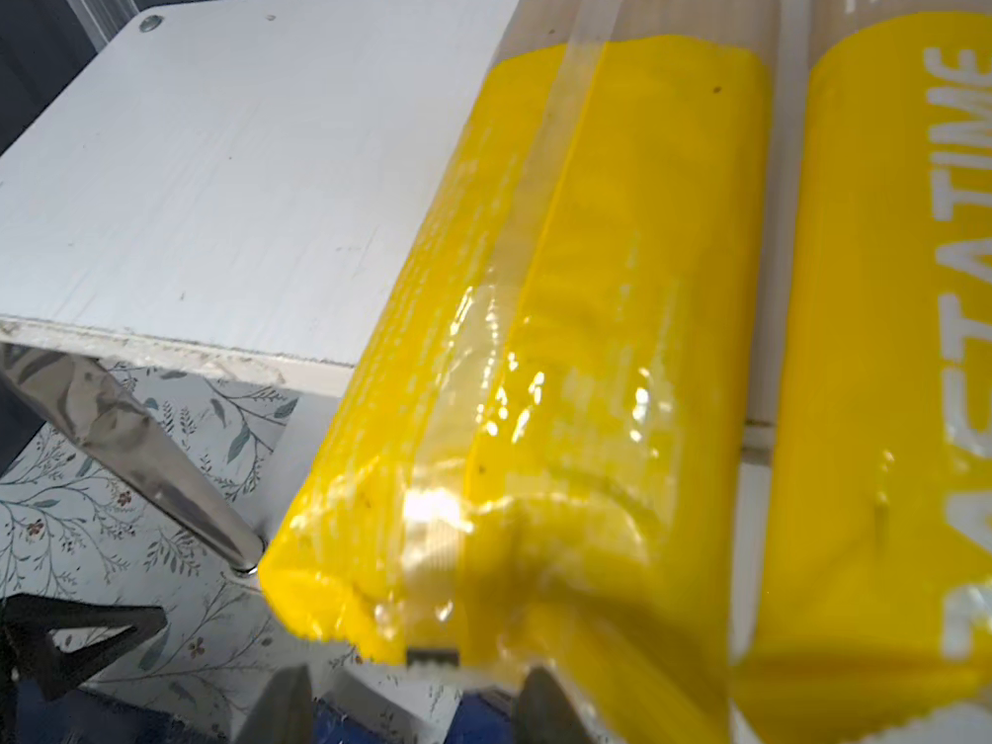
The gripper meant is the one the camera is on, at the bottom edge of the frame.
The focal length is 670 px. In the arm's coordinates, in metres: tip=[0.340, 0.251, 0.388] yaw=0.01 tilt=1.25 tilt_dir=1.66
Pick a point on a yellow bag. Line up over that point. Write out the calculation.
Yellow bag: at (503, 533)
Spot straight below the gripper: (406, 707)
Error right in the image ≈ 0.016 m
Error up in the image ≈ 0.024 m
Image right, in the arm's axes = (cos(yaw), sin(yaw)) = (cos(0.01), sin(0.01)) = (1.000, 0.010)
Image up, in the arm's axes = (-sin(yaw), cos(yaw)) = (-0.010, 1.000)
Move = error right * image right + error up * image up = 0.016 * (1.000, 0.010) + 0.024 * (-0.010, 1.000) = (0.016, 0.024) m
Target = tip + move = (0.340, 0.251) + (0.016, 0.024) = (0.356, 0.275) m
Length of the move = sqrt(0.016^2 + 0.024^2) = 0.029 m
Lined up already (within 0.02 m)? 0.029 >= 0.02, so no
